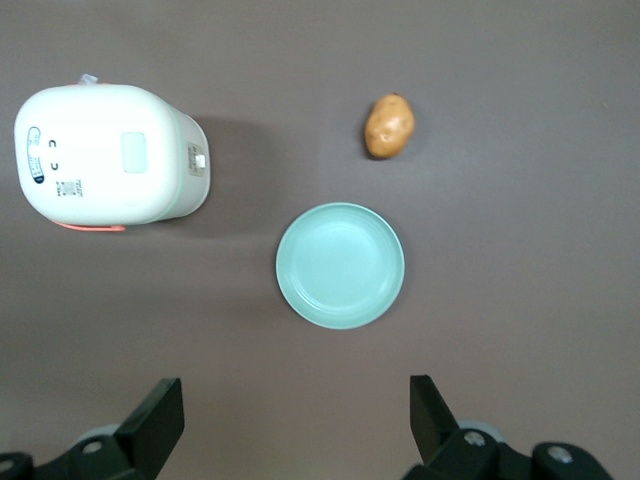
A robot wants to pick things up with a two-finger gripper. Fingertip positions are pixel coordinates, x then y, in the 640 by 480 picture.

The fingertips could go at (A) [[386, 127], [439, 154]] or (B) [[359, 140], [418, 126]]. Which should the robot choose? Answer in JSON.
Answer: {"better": "B", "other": "finger_hits_object"}

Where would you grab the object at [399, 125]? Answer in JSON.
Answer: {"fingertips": [[362, 115], [413, 141]]}

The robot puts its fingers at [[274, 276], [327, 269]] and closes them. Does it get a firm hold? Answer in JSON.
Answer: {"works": true}

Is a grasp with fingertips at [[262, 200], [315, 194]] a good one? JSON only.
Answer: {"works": false, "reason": "misses"}

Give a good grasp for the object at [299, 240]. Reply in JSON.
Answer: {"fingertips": [[277, 285], [330, 274]]}

